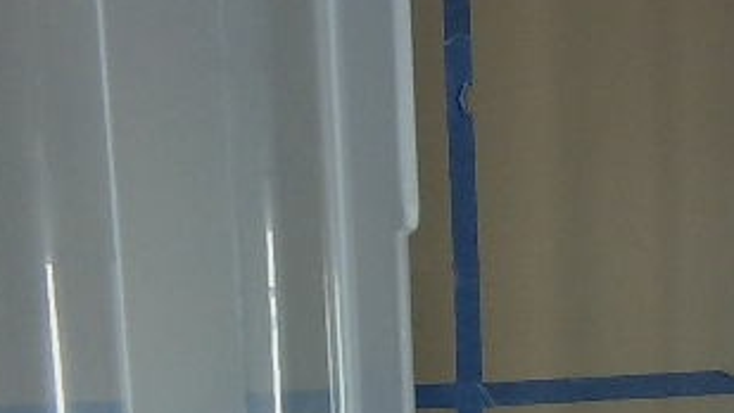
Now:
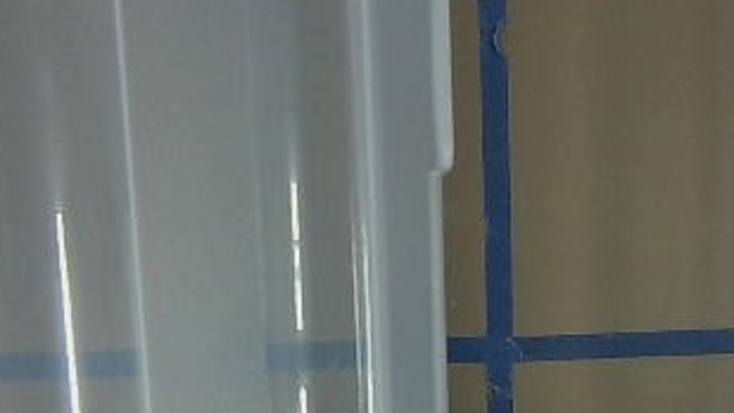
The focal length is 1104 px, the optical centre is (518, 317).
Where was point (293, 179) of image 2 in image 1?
[269, 239]
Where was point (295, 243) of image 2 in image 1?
[272, 298]
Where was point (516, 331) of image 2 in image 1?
[486, 377]
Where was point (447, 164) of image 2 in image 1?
[413, 225]
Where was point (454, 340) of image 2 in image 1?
[424, 387]
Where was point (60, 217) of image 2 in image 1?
[51, 275]
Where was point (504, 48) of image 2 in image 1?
[469, 111]
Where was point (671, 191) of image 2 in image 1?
[630, 242]
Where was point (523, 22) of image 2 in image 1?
[487, 86]
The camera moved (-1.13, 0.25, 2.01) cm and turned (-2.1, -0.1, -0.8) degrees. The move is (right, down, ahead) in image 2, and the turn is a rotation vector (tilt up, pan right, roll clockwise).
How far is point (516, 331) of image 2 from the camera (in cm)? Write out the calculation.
Match in image 1: (486, 377)
Lens distortion: small
Without the rotation = (486, 377) rotated by (2.1, 0.1, 0.8) degrees = (487, 336)
Parallax in x = 487 - 516 = -29 px
Pixels from centre = 487 - 518 = -31 px
Depth = (focal length · move right - pixels from centre · move ahead) / parallax = (1104 · (-1.13) - (-31) · 2.01) / (-29) = (-1247.52 - (-62.31)) / (-29) = -1185.21 / (-29) = 40.9 cm
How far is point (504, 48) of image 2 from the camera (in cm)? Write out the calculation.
Match in image 1: (469, 111)
Lens distortion: small
Without the rotation = (469, 111) rotated by (2.1, 0.1, 0.8) degrees = (474, 68)
Parallax in x = 474 - 504 = -30 px
Pixels from centre = 474 - 518 = -44 px
Depth = (focal length · move right - pixels from centre · move ahead) / parallax = (1104 · (-1.13) - (-44) · 2.01) / (-30) = (-1247.52 - (-88.44)) / (-30) = -1159.08 / (-30) = 38.6 cm
